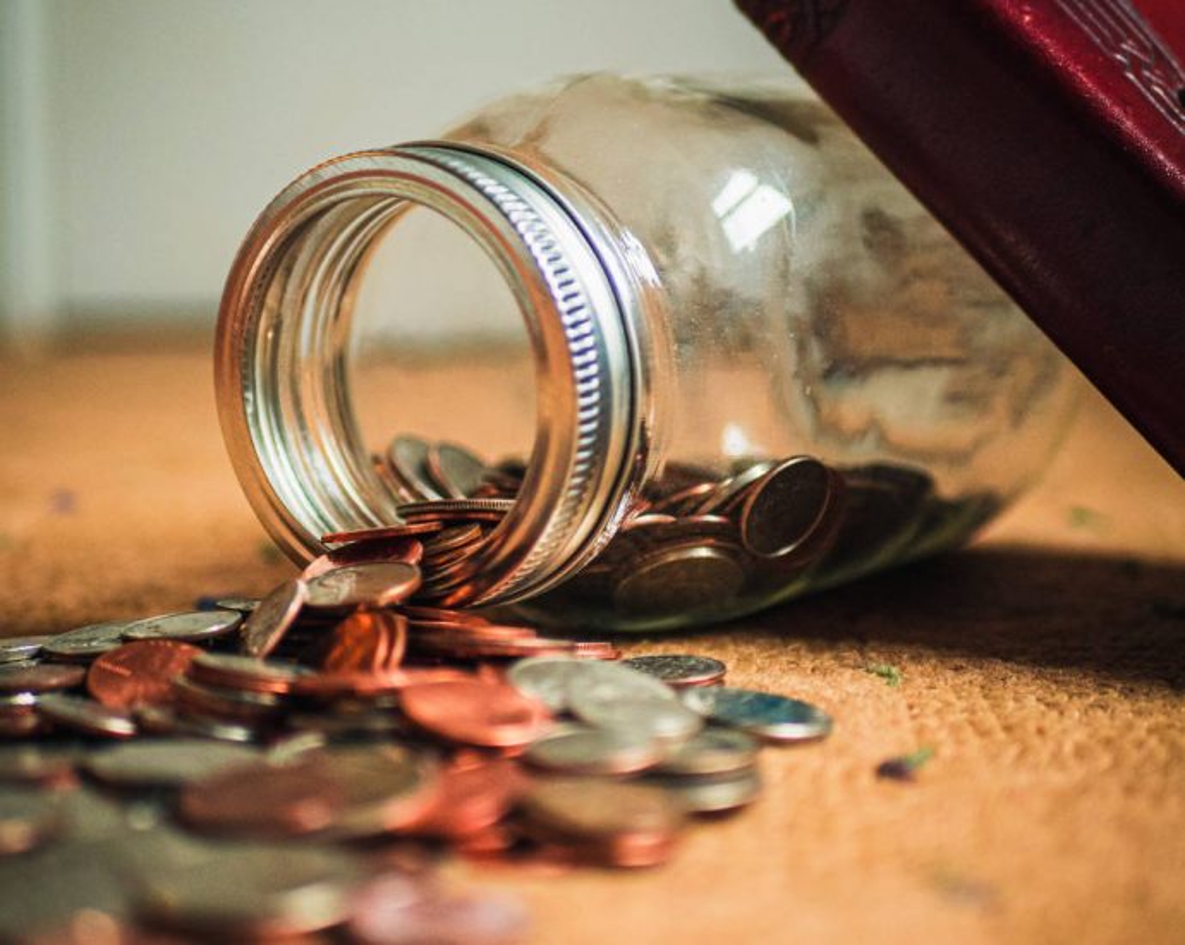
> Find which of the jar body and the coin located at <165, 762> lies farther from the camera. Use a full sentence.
In terms of distance to the camera, between the jar body and the coin located at <165, 762> the larger belongs to the jar body.
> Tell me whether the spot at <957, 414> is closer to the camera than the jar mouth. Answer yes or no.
No.
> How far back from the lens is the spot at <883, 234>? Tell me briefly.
The depth of the spot at <883, 234> is 0.361 m.
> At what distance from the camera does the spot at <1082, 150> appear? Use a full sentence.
Measured from the camera, the spot at <1082, 150> is 0.327 m away.
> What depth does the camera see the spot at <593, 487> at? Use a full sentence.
The distance between the lens and the spot at <593, 487> is 0.320 m.
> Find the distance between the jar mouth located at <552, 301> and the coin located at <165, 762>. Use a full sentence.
From the jar mouth located at <552, 301> to the coin located at <165, 762> it is 0.089 m.
